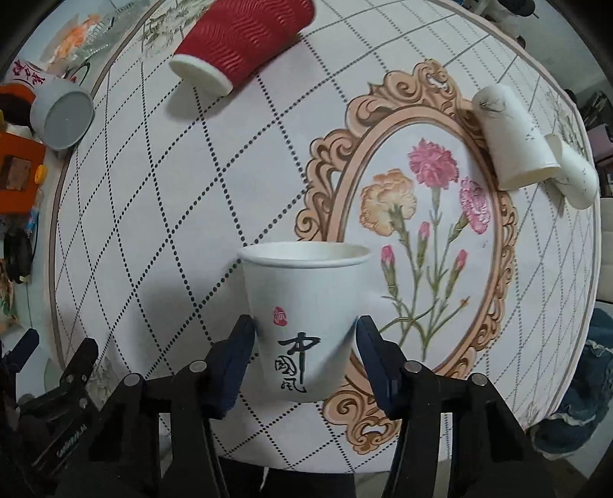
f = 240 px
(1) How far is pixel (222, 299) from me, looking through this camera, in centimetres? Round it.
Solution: about 16 cm
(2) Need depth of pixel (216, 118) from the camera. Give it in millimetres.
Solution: about 155 mm
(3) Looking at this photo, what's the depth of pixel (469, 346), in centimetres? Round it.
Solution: about 17 cm
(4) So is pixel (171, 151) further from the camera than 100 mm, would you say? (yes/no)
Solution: yes
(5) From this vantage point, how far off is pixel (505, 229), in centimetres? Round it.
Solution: about 16 cm
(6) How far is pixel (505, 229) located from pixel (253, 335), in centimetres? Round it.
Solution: about 23 cm
